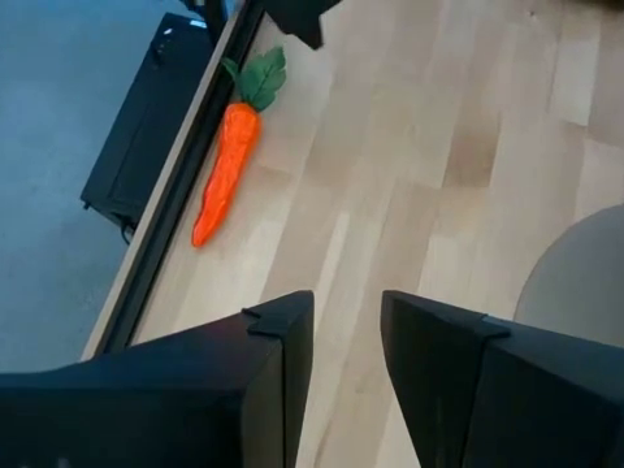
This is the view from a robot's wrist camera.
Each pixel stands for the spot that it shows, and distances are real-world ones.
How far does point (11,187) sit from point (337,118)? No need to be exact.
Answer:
152 centimetres.
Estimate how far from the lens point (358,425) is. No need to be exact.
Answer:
37 centimetres.
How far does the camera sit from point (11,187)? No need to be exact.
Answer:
150 centimetres.
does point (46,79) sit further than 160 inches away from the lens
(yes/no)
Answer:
No.
